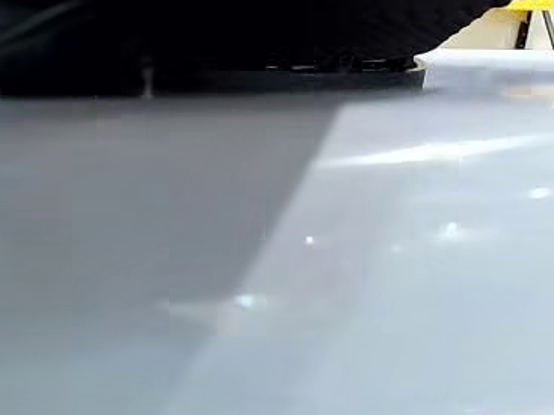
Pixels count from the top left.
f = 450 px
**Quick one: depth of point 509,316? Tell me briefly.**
Roughly 67 millimetres.

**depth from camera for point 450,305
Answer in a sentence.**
The camera is 66 millimetres from point 450,305.

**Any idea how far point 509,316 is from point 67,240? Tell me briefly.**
64 millimetres

